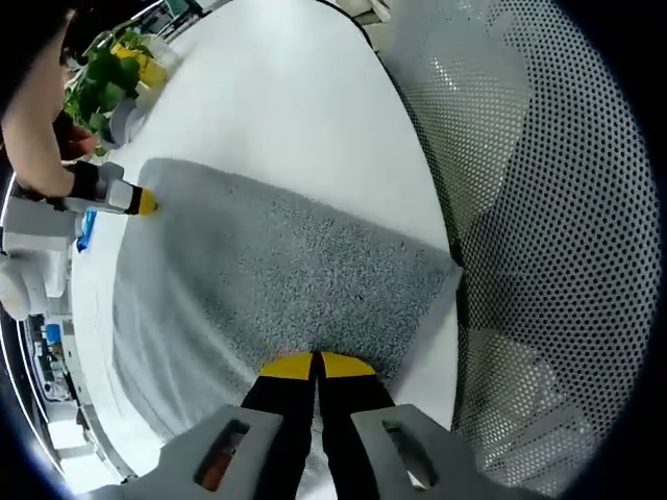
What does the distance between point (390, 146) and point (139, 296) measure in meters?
0.279

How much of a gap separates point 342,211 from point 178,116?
0.990ft

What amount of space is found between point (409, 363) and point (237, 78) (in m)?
0.332

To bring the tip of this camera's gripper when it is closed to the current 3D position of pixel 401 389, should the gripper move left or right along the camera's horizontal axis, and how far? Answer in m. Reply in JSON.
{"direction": "right", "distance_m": 0.047}

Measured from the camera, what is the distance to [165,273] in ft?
0.539

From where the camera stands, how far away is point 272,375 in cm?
8.3

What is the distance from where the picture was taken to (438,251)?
110 millimetres

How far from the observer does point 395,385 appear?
4.12 inches

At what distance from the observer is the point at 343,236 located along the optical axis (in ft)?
0.405

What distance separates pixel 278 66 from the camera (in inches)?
6.93

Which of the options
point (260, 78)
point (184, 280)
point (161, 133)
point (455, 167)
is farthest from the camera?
point (161, 133)

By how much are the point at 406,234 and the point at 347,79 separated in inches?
5.73

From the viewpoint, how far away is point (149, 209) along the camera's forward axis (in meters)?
0.173

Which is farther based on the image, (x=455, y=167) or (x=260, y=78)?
(x=260, y=78)

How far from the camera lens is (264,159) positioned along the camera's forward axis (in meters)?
0.154

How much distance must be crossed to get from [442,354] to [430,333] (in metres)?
0.017

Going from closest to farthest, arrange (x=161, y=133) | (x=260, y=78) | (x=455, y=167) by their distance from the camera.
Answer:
(x=455, y=167), (x=260, y=78), (x=161, y=133)

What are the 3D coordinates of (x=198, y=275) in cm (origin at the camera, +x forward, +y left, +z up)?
(15.1, 9.8, -1.7)

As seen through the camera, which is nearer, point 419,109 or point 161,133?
point 419,109

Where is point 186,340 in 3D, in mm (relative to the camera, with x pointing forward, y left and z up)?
(146, 115, -71)

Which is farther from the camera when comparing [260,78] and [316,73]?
[260,78]

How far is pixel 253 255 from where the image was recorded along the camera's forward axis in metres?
0.138

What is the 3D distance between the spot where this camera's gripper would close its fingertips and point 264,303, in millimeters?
41

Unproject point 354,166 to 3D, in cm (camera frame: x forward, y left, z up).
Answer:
(13.3, -1.9, 5.6)

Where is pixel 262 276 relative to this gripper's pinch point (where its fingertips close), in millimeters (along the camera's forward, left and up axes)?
(10, 37, 36)

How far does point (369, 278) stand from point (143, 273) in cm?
23.1

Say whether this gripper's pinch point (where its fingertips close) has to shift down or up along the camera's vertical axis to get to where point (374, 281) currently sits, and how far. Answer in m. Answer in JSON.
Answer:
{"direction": "up", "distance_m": 0.036}
